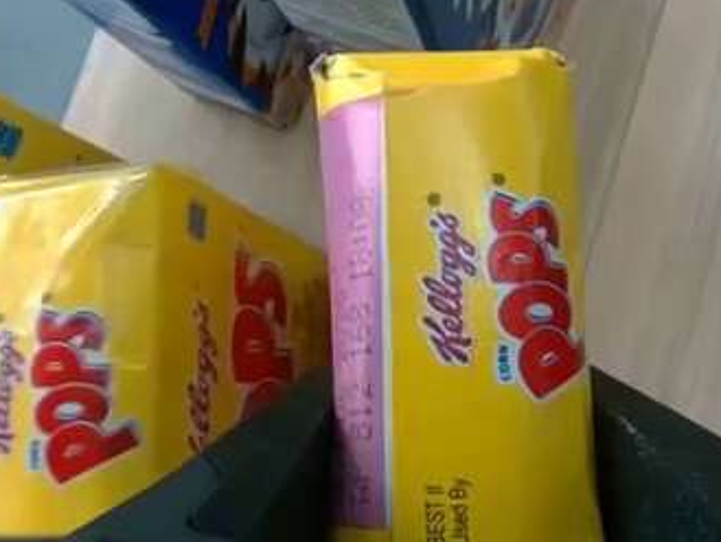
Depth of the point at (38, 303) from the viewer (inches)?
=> 3.7 inches
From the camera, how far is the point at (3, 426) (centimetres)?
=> 9.4 centimetres
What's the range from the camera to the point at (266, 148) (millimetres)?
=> 243 millimetres
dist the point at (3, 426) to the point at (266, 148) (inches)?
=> 6.4 inches
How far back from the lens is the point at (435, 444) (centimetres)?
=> 8.1 centimetres
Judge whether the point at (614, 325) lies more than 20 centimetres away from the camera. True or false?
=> True
